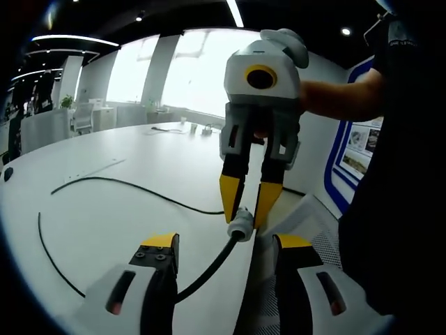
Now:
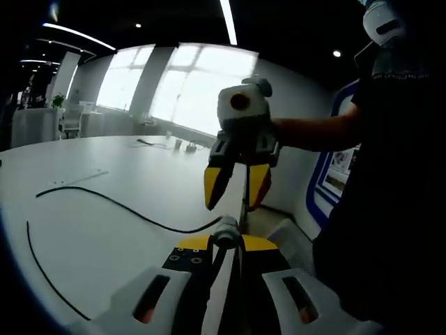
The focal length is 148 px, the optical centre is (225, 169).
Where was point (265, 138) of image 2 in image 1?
moved
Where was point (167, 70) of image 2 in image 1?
[175, 58]
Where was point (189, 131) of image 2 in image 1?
[204, 115]
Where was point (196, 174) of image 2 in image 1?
[214, 156]
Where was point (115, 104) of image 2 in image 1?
[125, 97]
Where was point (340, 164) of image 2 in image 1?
[357, 144]
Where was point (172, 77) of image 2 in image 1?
[181, 65]
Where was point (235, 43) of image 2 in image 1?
[241, 25]
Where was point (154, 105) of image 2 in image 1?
[165, 93]
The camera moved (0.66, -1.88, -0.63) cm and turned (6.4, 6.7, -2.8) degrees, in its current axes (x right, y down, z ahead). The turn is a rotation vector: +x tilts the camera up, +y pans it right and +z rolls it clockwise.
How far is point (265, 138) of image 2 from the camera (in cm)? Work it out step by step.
Same point in image 1: it moved, so can't triangulate
Depth ≈ 18.6 cm
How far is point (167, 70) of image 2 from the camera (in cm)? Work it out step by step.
Same point in image 1: (175, 58)
Lens distortion: too large to triangulate
Depth ≈ 248.7 cm
